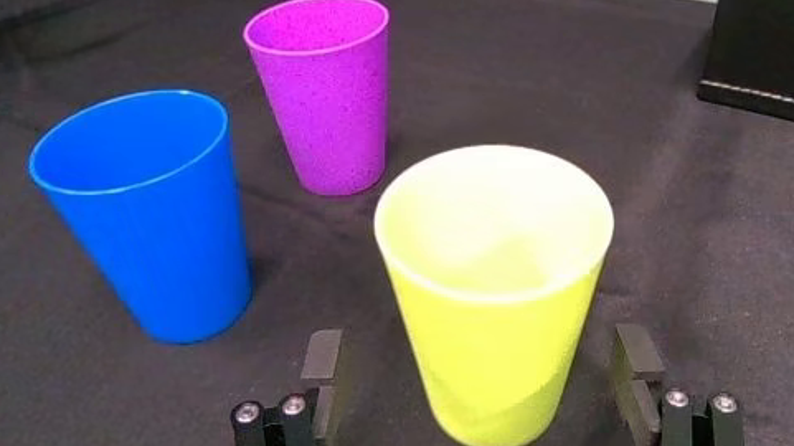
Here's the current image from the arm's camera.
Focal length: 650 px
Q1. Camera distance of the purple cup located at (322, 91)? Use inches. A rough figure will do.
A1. 11

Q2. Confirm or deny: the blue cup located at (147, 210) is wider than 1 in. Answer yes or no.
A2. yes

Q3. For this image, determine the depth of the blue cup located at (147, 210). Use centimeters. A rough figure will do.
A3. 20

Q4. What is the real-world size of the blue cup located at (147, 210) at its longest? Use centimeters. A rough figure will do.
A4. 9

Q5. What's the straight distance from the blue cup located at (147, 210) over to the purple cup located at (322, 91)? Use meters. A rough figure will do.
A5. 0.10

